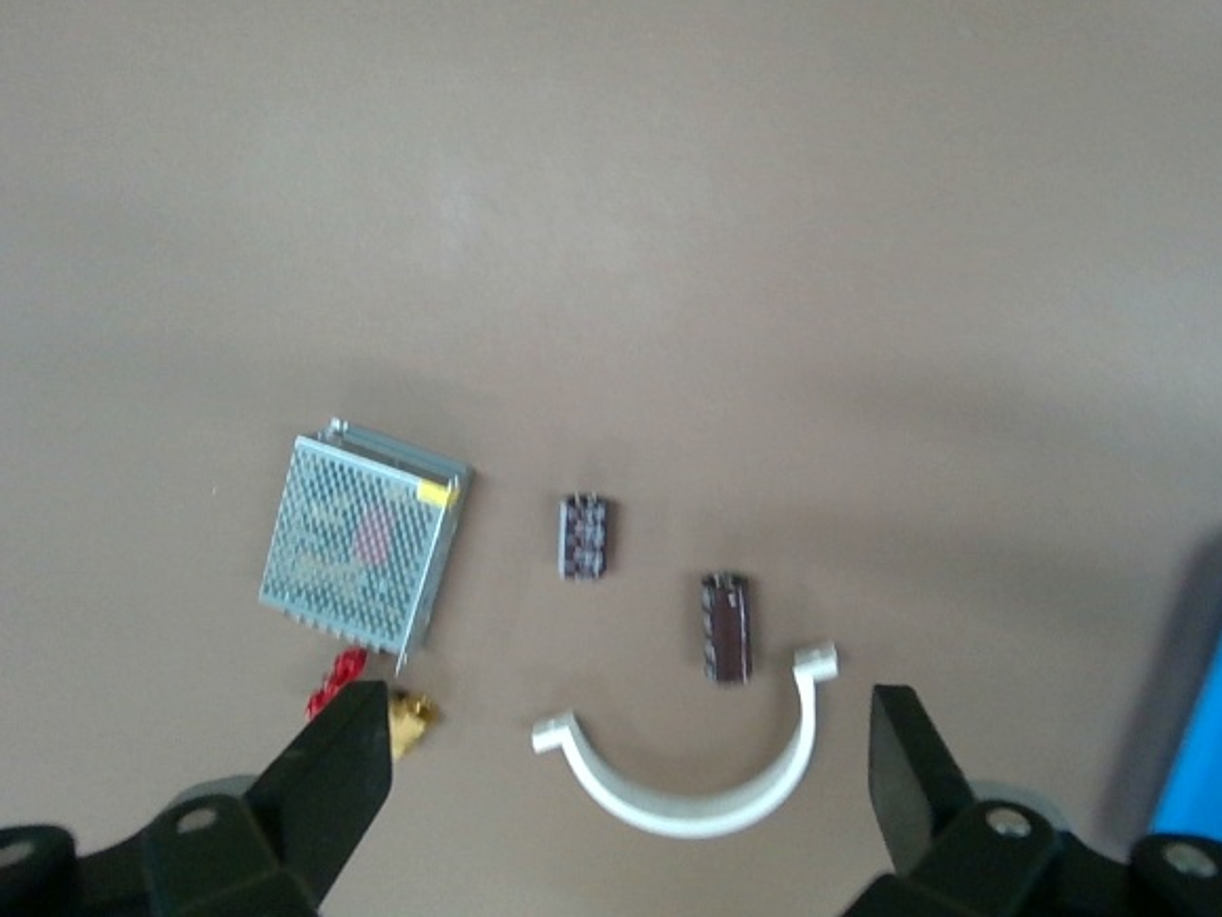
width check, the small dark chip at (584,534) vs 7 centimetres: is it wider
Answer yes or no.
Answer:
No
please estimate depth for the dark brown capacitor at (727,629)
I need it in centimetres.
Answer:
49.2 centimetres
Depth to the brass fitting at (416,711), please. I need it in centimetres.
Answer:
53.0 centimetres
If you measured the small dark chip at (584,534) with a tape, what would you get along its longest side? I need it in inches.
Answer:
2.0 inches
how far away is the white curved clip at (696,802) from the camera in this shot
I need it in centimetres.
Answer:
53.1 centimetres
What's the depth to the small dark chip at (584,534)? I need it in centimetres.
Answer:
49.2 centimetres
